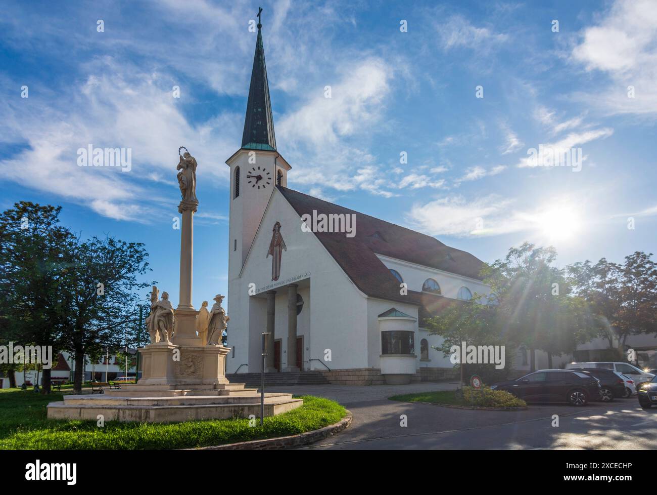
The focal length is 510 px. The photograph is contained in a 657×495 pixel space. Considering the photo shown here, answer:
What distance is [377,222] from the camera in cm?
4569

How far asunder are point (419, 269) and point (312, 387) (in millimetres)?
17897

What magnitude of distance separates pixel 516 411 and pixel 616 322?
32.4m

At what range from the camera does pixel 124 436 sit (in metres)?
9.44

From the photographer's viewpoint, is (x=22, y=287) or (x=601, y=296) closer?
(x=22, y=287)

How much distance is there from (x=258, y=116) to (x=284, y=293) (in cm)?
1659

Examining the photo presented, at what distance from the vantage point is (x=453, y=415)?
1537cm

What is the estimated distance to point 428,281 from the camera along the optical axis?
143 ft

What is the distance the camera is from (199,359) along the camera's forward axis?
14.4 m

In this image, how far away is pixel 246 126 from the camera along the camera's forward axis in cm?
4606

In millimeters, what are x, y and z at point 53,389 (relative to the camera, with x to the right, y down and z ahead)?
(-18750, 9659, 34938)

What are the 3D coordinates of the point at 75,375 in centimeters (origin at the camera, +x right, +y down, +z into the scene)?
(-1373, 695, 2783)

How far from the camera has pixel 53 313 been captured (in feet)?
83.5

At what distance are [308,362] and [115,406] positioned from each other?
25340 millimetres

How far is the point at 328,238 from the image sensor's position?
36.2 meters

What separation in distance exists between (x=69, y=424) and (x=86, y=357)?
37787 millimetres

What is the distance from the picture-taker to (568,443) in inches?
395

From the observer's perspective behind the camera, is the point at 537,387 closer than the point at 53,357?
Yes

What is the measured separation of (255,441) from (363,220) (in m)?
34.9

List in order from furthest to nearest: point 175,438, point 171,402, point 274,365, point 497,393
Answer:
1. point 274,365
2. point 497,393
3. point 171,402
4. point 175,438

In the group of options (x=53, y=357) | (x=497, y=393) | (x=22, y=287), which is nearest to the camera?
(x=497, y=393)

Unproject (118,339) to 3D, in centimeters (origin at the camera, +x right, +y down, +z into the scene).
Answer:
(-1184, 519, 2884)

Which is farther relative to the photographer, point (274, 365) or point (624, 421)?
point (274, 365)
